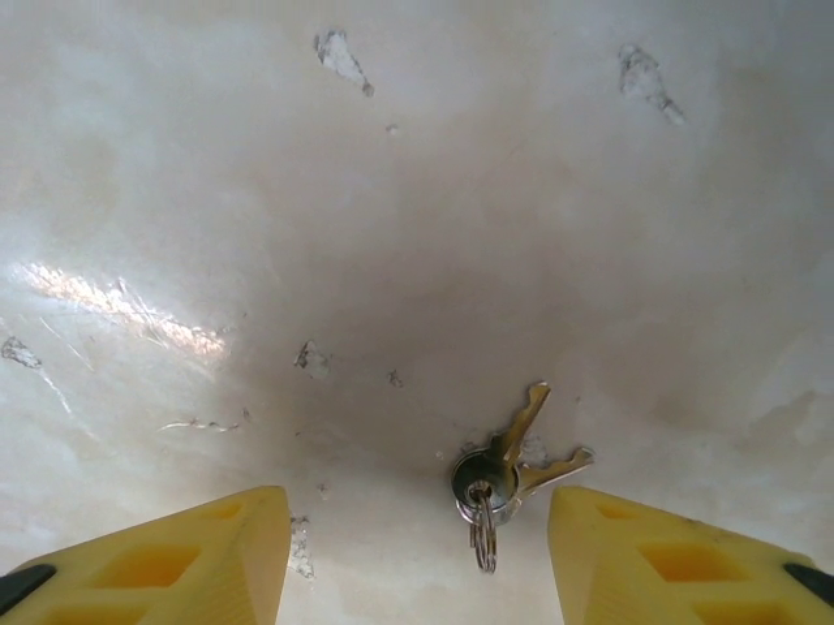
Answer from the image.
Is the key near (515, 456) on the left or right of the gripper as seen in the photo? right
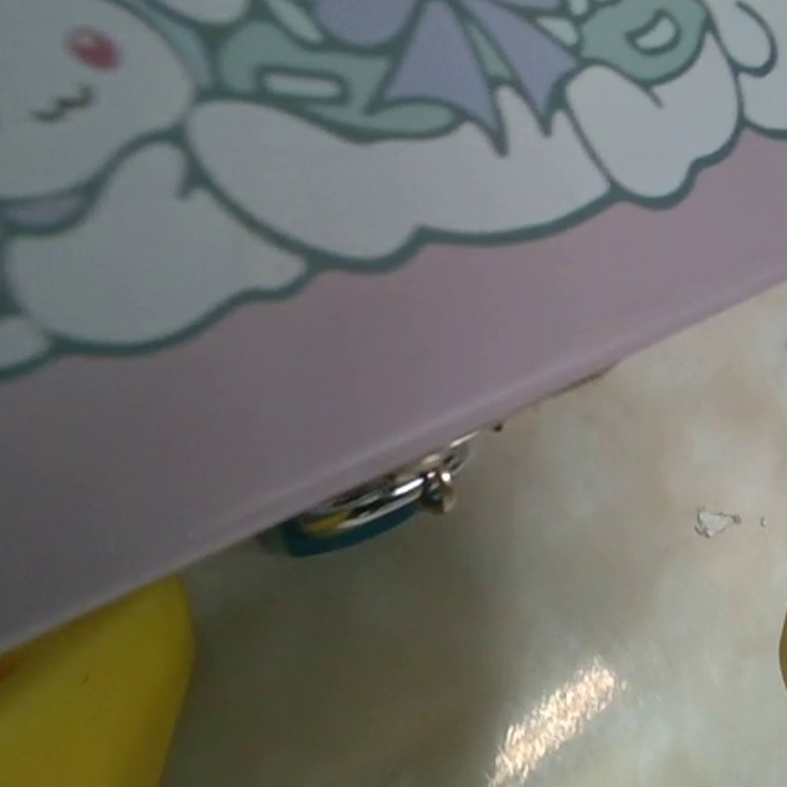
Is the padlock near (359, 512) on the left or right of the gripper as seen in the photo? left
